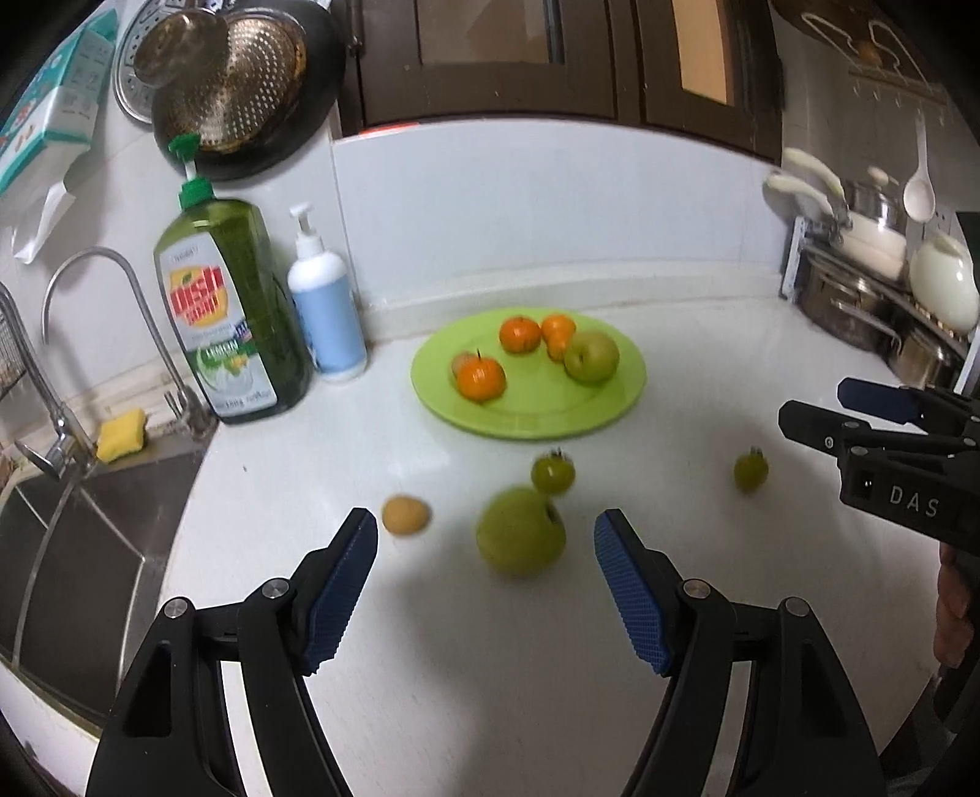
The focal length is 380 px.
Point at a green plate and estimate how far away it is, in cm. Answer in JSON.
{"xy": [533, 417], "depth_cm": 29.7}
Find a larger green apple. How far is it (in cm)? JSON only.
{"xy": [521, 532], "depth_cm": 18.2}
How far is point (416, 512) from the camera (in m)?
0.224
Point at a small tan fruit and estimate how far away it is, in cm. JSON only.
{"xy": [405, 515], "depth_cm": 22.0}
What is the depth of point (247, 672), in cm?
4.6
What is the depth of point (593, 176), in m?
0.376
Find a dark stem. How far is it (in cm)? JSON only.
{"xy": [557, 456], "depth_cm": 24.3}
